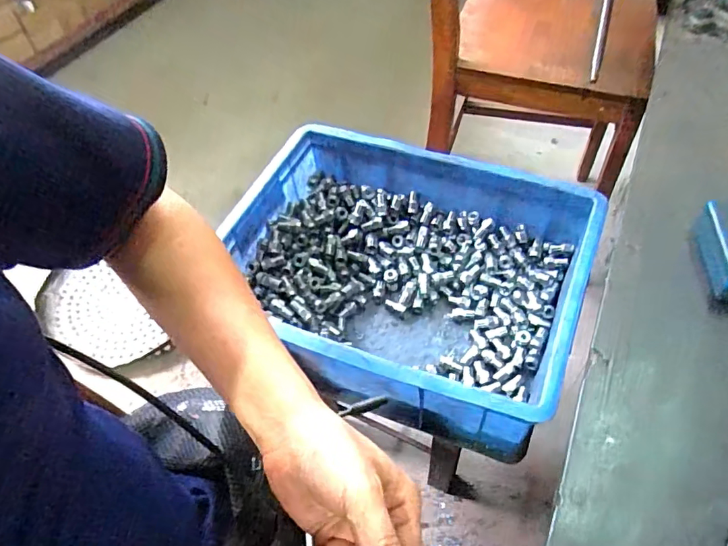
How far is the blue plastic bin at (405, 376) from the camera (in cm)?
59.1
